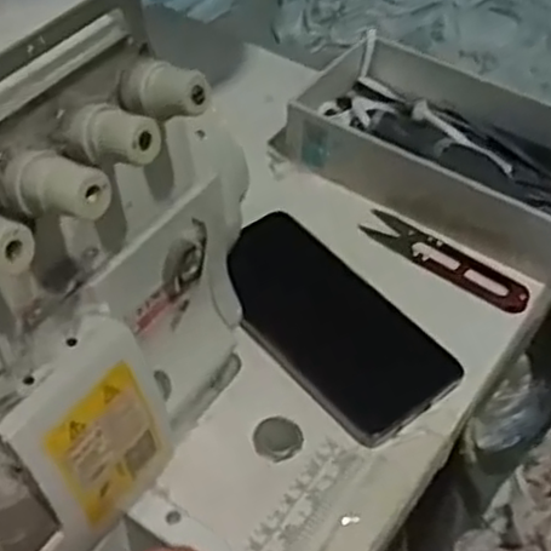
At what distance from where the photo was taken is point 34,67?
0.314m

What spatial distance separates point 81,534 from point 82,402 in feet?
0.210

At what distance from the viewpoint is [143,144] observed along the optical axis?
29.9 centimetres

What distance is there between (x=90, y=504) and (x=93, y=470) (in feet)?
0.060

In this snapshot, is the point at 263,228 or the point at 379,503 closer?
the point at 379,503

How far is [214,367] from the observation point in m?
0.466

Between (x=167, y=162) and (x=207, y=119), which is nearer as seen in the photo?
(x=167, y=162)

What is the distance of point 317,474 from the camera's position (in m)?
0.434

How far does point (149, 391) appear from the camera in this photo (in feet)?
1.247

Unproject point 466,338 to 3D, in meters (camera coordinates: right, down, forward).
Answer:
(0.110, 0.036, 0.482)

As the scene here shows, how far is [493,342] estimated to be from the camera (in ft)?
1.621

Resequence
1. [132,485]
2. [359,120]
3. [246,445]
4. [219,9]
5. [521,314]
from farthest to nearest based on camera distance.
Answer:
[219,9], [359,120], [521,314], [246,445], [132,485]

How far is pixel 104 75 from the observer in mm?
328

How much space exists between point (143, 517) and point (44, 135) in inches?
8.02

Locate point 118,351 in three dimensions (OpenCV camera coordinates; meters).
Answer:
(-0.068, 0.033, 0.362)

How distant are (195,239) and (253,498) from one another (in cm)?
13.7

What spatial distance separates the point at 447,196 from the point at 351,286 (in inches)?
3.75

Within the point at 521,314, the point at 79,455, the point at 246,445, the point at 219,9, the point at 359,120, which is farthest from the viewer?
the point at 219,9

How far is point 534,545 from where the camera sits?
779mm

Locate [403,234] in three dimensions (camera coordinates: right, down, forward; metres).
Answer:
(0.085, -0.027, 0.554)

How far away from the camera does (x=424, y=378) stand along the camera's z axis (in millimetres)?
481

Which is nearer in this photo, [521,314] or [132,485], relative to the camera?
[132,485]

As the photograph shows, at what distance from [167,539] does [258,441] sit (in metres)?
0.071
